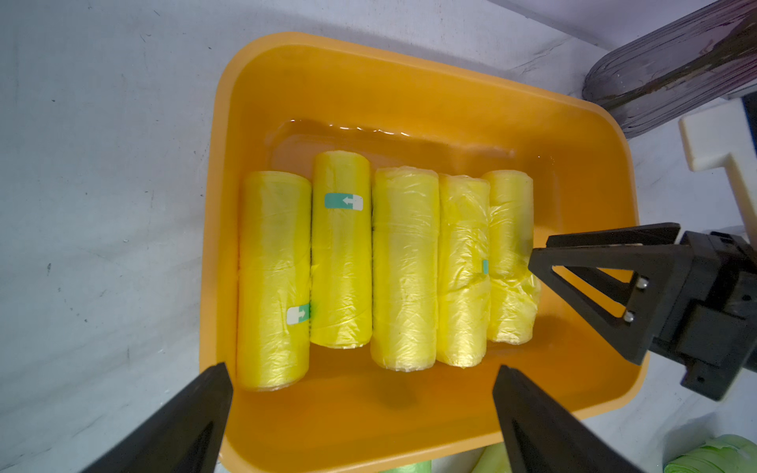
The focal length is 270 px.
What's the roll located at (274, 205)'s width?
3.9 cm

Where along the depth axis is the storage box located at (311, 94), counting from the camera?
19.4 cm

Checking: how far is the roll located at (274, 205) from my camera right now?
15.0 cm

